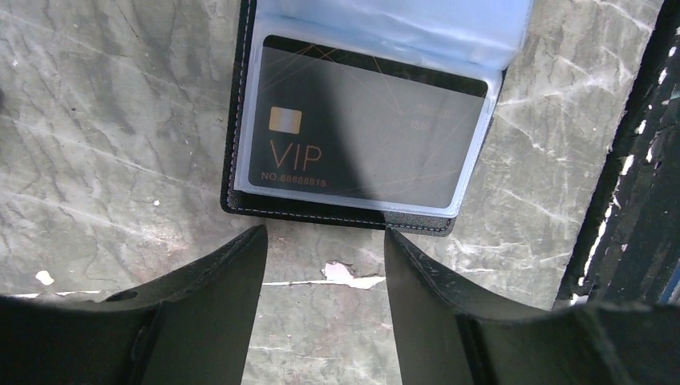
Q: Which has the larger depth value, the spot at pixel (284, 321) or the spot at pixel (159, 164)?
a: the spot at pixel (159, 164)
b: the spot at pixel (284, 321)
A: b
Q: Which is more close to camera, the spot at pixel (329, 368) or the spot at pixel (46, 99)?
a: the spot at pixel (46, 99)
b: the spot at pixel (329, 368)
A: a
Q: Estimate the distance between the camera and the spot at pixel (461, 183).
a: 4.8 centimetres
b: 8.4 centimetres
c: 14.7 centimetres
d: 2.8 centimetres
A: c
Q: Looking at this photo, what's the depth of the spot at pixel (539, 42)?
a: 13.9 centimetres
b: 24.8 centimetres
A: a
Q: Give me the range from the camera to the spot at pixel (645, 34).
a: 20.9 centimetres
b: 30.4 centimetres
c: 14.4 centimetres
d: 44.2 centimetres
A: c
